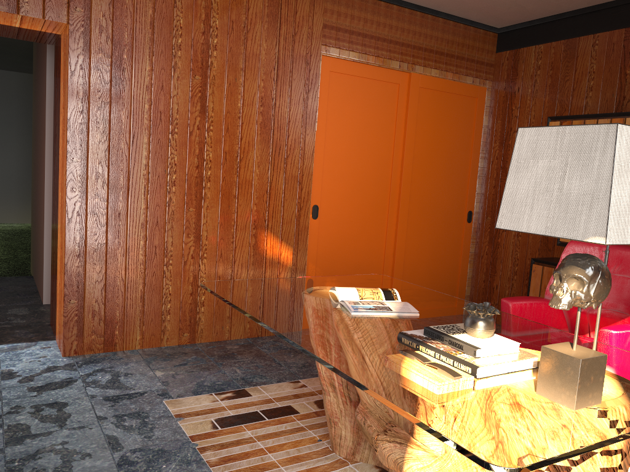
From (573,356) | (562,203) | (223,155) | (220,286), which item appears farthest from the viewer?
(223,155)

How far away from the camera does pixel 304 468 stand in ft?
7.36

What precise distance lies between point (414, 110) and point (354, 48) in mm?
743

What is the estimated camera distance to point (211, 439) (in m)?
2.43

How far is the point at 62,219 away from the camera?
3307 millimetres

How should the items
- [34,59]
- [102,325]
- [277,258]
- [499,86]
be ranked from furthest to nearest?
1. [34,59]
2. [499,86]
3. [277,258]
4. [102,325]

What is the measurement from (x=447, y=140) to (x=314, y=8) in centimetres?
162

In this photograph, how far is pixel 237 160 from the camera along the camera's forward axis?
371 cm

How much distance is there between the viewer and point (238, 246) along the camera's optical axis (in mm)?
3792

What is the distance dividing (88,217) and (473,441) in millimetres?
2729

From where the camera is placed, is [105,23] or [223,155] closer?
[105,23]

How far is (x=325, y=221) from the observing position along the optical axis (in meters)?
4.20

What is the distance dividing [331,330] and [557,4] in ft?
11.1

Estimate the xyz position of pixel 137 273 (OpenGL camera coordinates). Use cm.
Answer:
(-113, -24, -346)

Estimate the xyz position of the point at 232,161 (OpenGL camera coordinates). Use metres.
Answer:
(-0.56, 0.50, -3.69)

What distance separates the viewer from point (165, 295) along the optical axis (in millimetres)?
3574

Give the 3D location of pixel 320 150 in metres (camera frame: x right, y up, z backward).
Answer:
(0.04, 0.64, -4.07)

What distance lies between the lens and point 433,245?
15.6ft

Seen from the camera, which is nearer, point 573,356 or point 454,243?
point 573,356

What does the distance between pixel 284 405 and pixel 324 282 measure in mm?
671

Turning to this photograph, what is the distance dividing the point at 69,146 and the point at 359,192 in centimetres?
212

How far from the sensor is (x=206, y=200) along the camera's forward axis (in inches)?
143

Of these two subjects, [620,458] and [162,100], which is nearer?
[620,458]
